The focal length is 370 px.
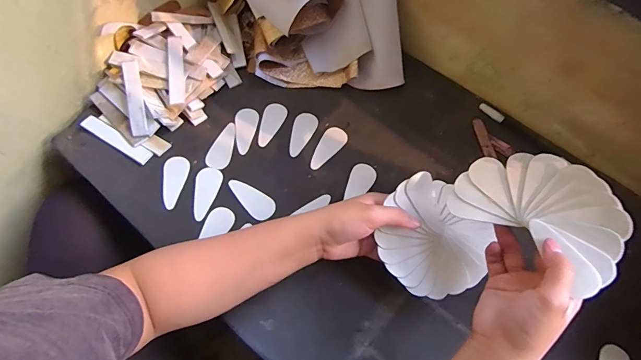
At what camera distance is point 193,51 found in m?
0.513

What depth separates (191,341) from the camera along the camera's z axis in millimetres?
567

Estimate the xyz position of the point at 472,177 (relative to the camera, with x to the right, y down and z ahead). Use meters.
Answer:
(0.149, -0.002, 0.360)

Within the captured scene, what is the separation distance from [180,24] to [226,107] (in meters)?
0.134

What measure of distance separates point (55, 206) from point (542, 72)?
2.191 feet

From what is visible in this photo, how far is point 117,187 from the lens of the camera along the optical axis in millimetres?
466

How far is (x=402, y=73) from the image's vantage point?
0.529 meters

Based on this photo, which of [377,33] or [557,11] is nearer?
[557,11]

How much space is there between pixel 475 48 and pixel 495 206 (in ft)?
0.817

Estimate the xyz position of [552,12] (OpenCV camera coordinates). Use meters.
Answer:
(0.249, -0.180, 0.394)

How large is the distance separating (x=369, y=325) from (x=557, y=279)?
0.199m

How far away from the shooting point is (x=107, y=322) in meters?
0.298

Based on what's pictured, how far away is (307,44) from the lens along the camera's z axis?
1.820ft

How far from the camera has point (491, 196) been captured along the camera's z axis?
0.350 meters

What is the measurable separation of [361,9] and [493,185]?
30.8cm

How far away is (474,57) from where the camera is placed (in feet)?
1.634

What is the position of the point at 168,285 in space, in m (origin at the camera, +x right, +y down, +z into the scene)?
(-0.150, 0.104, 0.363)

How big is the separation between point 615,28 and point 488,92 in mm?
170

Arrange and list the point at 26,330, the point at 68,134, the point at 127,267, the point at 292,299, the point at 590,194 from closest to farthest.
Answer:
the point at 26,330 < the point at 590,194 < the point at 127,267 < the point at 292,299 < the point at 68,134

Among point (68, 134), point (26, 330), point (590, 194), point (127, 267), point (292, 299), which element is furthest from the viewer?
point (68, 134)

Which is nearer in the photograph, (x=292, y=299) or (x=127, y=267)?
(x=127, y=267)

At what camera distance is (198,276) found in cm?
36.7
